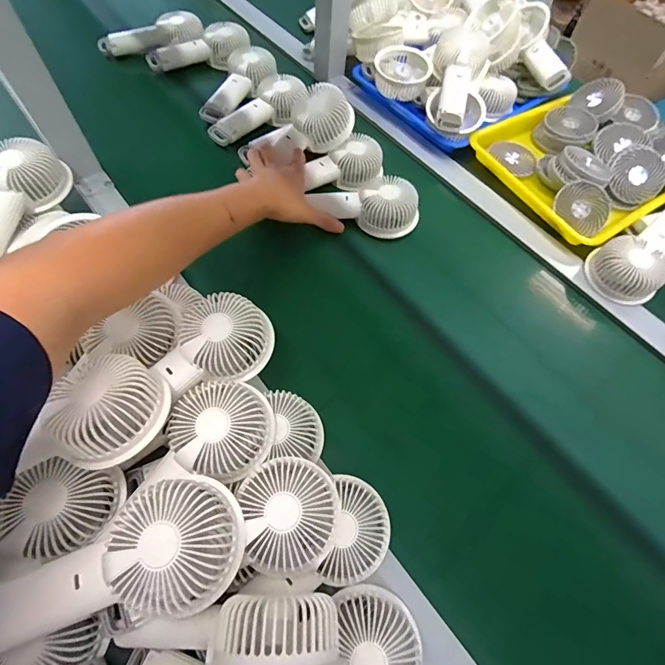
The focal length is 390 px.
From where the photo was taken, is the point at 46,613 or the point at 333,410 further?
the point at 333,410

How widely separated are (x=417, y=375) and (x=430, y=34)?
0.61 meters

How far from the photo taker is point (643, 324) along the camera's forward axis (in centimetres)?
49.8

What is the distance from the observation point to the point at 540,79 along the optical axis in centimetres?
65.1

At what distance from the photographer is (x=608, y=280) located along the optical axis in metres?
0.50

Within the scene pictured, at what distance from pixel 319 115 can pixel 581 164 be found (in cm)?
38.2

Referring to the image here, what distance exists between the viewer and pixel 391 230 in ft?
1.76

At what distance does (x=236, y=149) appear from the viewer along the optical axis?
1.964ft

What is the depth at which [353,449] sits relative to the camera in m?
0.41

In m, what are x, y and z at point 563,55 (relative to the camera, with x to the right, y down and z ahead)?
(0.403, -0.484, 0.677)

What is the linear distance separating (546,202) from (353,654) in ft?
1.93

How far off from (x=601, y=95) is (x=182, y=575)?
2.764 feet

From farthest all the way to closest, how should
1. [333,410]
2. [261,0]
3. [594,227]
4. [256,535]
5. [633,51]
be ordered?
[633,51]
[261,0]
[594,227]
[333,410]
[256,535]

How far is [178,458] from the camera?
313 millimetres

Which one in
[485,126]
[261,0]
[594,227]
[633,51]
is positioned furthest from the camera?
[633,51]

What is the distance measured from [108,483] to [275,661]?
0.19m

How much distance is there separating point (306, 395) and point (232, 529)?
0.17 metres

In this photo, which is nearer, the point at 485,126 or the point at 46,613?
the point at 46,613

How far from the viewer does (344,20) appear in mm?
608

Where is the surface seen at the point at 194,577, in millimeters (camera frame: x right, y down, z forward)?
(-87, 155, 245)

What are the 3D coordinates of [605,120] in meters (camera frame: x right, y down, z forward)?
(0.432, -0.335, 0.614)

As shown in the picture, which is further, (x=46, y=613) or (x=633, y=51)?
(x=633, y=51)

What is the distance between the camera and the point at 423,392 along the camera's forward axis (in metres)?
0.45
